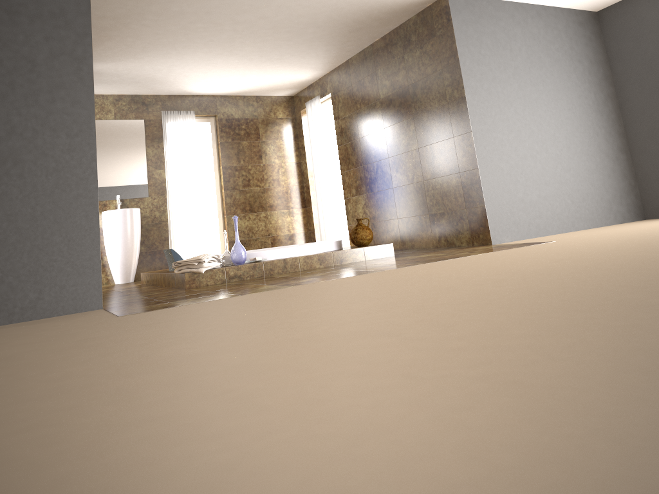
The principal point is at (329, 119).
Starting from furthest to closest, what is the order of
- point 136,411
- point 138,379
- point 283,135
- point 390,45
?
1. point 283,135
2. point 390,45
3. point 138,379
4. point 136,411

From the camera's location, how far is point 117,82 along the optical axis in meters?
7.09

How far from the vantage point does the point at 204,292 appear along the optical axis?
3.81 meters

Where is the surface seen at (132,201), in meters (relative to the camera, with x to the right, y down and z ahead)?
(-2.62, 1.09, 7.38)

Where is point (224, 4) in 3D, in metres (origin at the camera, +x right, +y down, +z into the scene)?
(-0.98, -1.08, 5.21)

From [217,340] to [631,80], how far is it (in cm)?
607

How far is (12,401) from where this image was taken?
4.21ft

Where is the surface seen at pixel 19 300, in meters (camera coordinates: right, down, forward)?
(-1.85, 1.09, 3.33)

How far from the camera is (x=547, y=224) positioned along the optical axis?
5506mm

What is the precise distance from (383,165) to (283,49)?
1.83m

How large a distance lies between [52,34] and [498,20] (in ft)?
13.9

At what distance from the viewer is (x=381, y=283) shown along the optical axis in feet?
9.58

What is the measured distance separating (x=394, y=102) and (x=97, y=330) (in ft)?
14.8

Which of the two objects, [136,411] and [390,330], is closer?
[136,411]

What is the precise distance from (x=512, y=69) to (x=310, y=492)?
5592 millimetres

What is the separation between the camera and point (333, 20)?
594 centimetres

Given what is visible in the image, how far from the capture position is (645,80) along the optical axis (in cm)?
621

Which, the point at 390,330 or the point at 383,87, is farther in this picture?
the point at 383,87

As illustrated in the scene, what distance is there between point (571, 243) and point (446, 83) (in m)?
2.11

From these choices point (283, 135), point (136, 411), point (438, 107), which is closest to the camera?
point (136, 411)

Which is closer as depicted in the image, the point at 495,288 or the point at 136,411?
the point at 136,411

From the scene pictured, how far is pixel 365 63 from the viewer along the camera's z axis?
699 cm

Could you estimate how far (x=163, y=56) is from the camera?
6379 millimetres
